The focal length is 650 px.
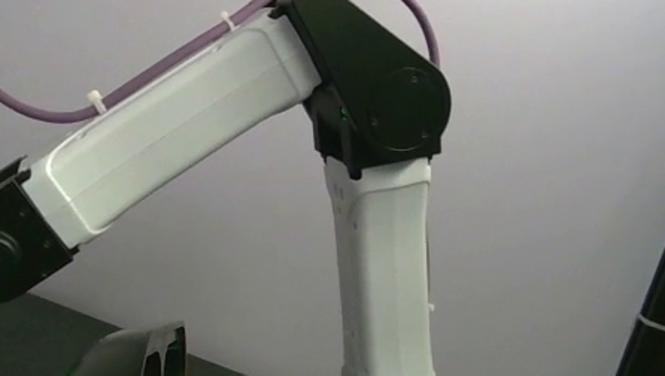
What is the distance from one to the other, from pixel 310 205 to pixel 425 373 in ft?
1.251

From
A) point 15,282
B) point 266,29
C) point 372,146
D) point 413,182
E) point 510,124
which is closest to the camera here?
point 15,282

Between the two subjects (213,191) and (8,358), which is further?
(213,191)

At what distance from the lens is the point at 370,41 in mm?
371

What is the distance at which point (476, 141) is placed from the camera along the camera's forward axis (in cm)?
79.6

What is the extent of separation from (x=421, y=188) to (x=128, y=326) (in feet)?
1.880

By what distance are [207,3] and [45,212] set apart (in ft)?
1.768

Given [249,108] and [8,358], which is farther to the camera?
[8,358]

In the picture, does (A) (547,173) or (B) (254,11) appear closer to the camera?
(B) (254,11)

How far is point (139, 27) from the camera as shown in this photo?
822 mm

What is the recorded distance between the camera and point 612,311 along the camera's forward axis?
0.800 metres

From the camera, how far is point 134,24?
82.2 cm

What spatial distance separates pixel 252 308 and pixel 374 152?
0.492m

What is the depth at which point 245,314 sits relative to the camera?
837 mm

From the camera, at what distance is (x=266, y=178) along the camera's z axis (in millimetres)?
822

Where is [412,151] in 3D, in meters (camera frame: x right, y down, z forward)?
(0.046, -0.022, 0.399)

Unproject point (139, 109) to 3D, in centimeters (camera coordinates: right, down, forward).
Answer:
(-10.8, -4.4, 35.1)

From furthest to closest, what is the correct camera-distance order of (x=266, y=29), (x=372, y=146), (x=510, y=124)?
(x=510, y=124)
(x=372, y=146)
(x=266, y=29)

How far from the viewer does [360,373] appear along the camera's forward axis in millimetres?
464

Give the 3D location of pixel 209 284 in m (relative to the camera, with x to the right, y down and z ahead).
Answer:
(-0.162, 0.126, 0.838)

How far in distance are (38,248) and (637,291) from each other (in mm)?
687

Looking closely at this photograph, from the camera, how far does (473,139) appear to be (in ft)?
2.612

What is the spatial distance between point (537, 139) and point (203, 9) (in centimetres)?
43.4
